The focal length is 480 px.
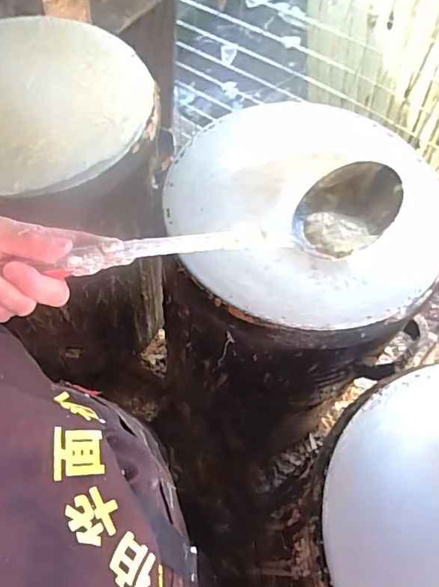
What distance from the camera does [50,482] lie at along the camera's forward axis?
25.4 cm

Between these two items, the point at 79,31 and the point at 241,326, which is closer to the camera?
the point at 241,326

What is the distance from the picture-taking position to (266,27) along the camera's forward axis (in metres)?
1.401

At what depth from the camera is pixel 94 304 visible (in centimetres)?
87.2

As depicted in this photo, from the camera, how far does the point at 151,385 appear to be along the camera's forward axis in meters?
1.168

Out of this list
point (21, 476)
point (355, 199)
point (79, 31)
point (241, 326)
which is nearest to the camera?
point (21, 476)

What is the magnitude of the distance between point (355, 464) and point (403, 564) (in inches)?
3.94

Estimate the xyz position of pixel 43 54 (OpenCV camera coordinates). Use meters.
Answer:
(-0.273, -0.345, 0.767)

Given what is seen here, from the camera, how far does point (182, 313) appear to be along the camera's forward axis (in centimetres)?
69.0

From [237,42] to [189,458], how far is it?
1.160m

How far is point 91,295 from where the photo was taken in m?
0.851

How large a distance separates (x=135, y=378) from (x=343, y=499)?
791mm

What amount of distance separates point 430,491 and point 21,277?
431mm

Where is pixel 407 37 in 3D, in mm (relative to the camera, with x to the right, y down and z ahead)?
(484, -647, 1444)

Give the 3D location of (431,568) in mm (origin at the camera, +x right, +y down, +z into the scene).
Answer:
(197, 265, 431)

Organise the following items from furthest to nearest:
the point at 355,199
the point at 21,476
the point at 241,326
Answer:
1. the point at 241,326
2. the point at 355,199
3. the point at 21,476

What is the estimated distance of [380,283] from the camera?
610 mm

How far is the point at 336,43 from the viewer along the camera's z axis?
1353 mm

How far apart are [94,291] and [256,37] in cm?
96.0

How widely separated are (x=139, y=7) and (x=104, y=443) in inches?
46.79

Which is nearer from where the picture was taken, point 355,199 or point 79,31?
point 355,199

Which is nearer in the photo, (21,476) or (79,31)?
(21,476)

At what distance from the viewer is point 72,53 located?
776mm
